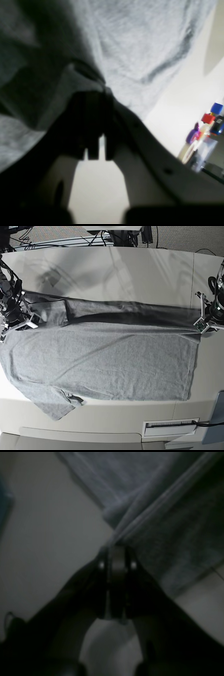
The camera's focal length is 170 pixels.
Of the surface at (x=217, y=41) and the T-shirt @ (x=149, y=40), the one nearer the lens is the T-shirt @ (x=149, y=40).
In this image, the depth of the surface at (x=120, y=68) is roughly 6.8 inches.
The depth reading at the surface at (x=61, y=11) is 3.8 inches.
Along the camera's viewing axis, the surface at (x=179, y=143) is 22.6 inches out.
